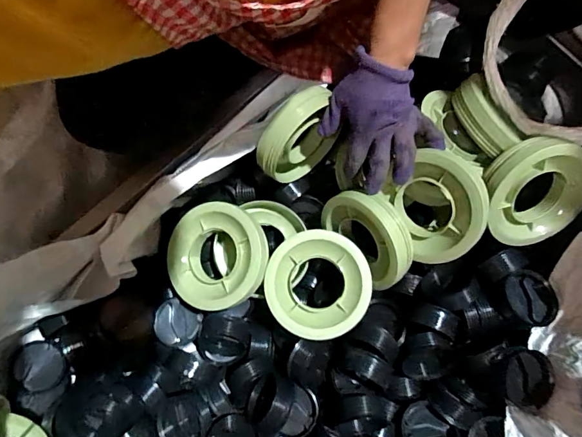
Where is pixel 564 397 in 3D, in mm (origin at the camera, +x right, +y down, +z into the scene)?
(313, 204, 428)

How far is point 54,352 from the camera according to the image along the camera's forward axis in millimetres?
531

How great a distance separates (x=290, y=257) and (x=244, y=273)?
62mm

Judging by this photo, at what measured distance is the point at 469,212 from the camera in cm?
41.0

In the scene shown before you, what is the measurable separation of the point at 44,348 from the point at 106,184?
24.0 cm

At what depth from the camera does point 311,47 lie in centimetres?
48.4

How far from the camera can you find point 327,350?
0.519 metres

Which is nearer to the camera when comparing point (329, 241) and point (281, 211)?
point (329, 241)

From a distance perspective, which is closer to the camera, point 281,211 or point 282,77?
point 282,77

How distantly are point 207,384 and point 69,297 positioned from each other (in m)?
0.214

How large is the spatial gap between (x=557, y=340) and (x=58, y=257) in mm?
614

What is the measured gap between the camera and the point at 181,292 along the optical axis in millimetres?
491

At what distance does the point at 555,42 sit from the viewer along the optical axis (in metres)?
0.507

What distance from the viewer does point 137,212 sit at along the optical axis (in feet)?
1.510

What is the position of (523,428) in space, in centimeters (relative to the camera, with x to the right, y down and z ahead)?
(28.1, 25.4, 45.5)

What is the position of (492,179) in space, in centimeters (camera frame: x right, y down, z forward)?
(23.7, -4.6, 43.7)

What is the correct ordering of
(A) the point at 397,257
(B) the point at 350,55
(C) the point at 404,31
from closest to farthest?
(C) the point at 404,31 → (A) the point at 397,257 → (B) the point at 350,55

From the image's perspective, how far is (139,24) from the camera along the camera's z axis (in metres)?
0.250

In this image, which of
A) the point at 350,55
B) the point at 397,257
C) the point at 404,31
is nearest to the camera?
the point at 404,31

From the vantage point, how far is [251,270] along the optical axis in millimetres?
467

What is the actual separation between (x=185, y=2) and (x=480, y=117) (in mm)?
359

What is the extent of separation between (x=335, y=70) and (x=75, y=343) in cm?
50.0
